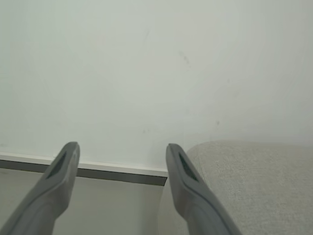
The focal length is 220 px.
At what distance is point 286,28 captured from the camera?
1.885ft

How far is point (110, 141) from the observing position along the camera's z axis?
0.696m

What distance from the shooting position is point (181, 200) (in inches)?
3.37

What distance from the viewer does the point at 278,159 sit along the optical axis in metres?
0.370

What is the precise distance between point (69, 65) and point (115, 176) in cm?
39.9

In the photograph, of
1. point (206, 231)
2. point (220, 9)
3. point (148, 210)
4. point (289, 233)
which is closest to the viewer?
point (206, 231)

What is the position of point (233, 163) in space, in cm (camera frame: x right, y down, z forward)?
(12.2, 7.4, 36.6)

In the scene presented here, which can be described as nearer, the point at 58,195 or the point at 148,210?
the point at 58,195

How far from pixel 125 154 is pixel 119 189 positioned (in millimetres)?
124

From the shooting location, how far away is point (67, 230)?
559 mm

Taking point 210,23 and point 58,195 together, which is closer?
point 58,195

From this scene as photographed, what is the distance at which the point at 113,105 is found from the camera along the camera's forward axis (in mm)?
642

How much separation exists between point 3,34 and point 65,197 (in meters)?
0.632

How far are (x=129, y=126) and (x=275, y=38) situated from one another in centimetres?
44.0

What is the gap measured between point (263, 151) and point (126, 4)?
42.9cm

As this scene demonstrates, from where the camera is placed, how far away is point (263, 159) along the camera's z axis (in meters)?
0.372

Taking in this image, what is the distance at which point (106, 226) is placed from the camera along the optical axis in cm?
59.4

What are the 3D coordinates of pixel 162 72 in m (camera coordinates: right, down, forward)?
(0.013, -0.119, 0.606)

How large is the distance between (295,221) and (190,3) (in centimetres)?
47.8

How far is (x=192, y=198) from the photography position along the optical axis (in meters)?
0.079

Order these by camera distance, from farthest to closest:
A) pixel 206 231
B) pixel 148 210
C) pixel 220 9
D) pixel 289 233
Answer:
1. pixel 148 210
2. pixel 220 9
3. pixel 289 233
4. pixel 206 231

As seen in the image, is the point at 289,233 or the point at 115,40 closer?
the point at 289,233

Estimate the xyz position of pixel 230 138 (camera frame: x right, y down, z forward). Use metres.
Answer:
(0.225, 0.068, 0.709)
